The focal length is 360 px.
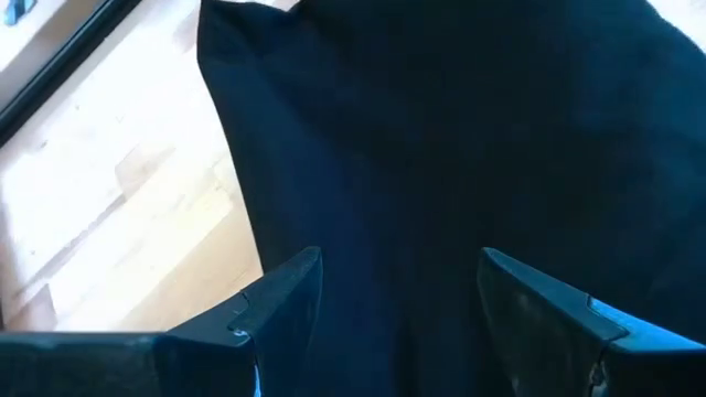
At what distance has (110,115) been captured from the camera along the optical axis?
36.6 centimetres

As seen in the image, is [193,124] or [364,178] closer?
[364,178]

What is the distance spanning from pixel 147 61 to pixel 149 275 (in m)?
0.23

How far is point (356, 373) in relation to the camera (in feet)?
0.56

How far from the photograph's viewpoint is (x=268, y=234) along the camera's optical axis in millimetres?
199

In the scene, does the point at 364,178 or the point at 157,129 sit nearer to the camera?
the point at 364,178

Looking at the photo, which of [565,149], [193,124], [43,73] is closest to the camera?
[565,149]

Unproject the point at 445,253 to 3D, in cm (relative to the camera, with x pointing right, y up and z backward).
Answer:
(4.5, -2.6, -18.0)

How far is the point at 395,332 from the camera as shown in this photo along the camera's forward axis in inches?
6.87

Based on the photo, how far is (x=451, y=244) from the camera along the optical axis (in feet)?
0.59

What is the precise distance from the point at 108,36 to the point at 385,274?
1.488 feet

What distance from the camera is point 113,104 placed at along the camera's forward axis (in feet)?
1.21

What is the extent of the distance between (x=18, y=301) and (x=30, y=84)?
0.853 ft

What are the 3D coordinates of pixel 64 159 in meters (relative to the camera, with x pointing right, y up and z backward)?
(-0.307, 0.045, -0.372)

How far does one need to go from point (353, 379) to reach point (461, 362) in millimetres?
51

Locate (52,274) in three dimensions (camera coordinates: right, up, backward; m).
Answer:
(-0.275, -0.066, -0.320)

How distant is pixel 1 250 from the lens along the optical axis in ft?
1.19

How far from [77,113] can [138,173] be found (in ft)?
0.50

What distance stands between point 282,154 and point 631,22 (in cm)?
19.1

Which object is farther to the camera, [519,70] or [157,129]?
[157,129]

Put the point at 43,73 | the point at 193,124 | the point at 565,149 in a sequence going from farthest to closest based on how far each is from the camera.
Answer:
1. the point at 43,73
2. the point at 193,124
3. the point at 565,149

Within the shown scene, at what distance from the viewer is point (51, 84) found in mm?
424

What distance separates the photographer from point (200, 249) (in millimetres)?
264
